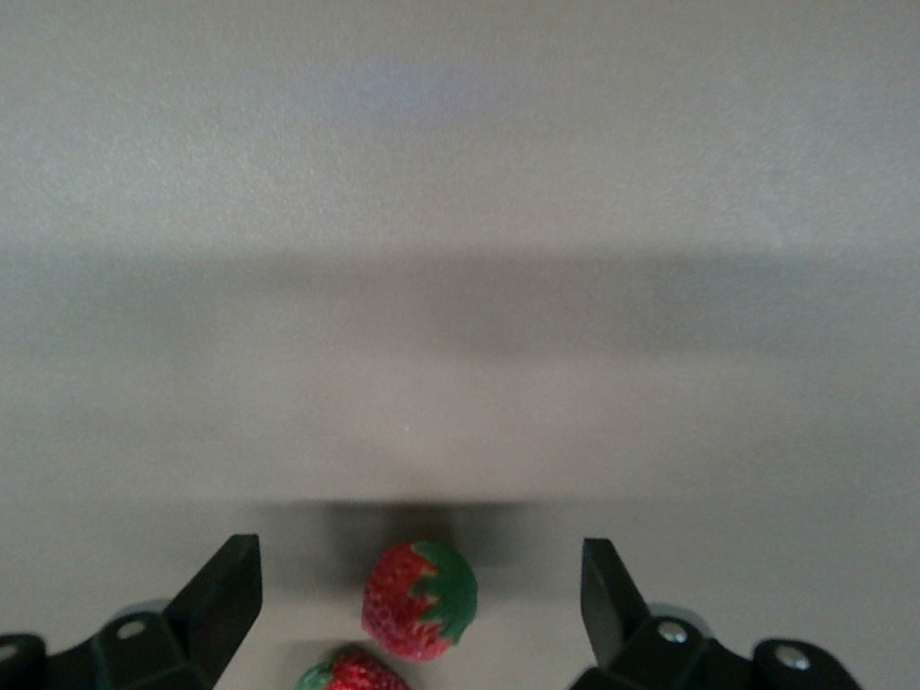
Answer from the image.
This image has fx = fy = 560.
Compute the depth of the strawberry at (420, 592) in camera coordinates. Use mm. No need to be exact. Answer in JSON. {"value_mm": 154}
Does the strawberry at (420, 592) stretch wider than 20 mm? Answer in JSON. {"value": true}
